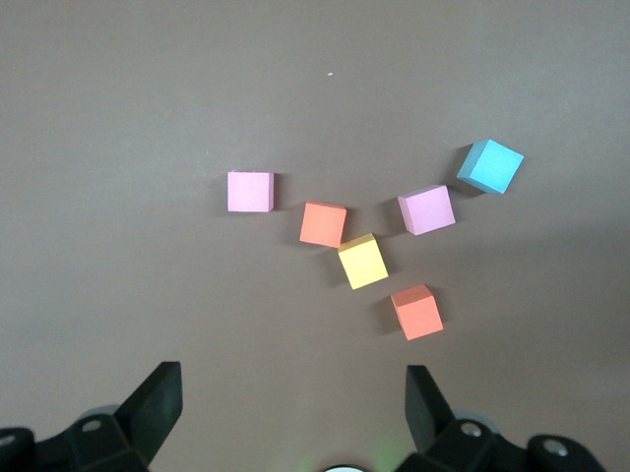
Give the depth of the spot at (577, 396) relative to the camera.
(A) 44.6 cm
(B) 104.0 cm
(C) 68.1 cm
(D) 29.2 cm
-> (C) 68.1 cm
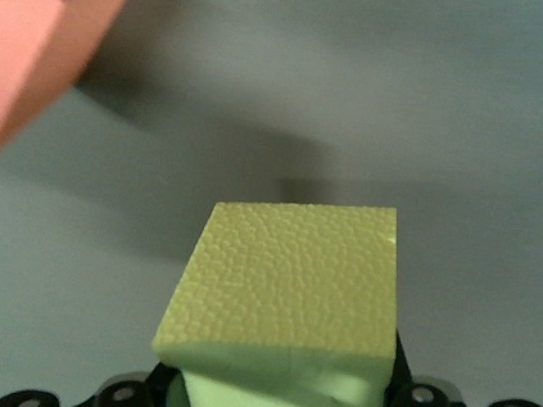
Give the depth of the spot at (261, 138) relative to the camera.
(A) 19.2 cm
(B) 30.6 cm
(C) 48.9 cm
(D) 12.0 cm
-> (A) 19.2 cm
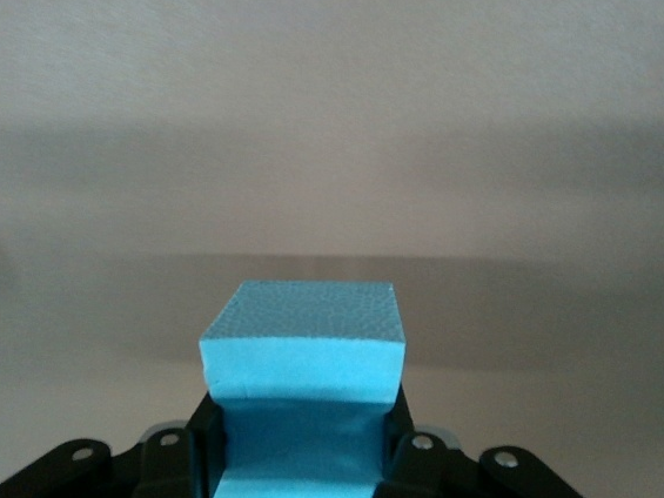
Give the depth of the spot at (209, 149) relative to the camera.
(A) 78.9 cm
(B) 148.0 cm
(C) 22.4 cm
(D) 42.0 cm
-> (C) 22.4 cm
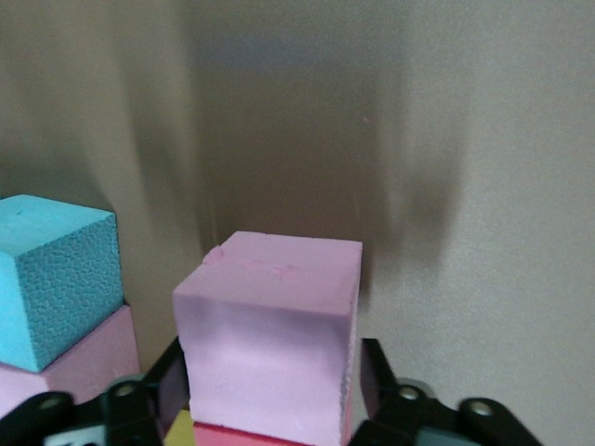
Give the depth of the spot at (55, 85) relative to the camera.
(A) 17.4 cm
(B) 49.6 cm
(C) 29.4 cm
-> (A) 17.4 cm
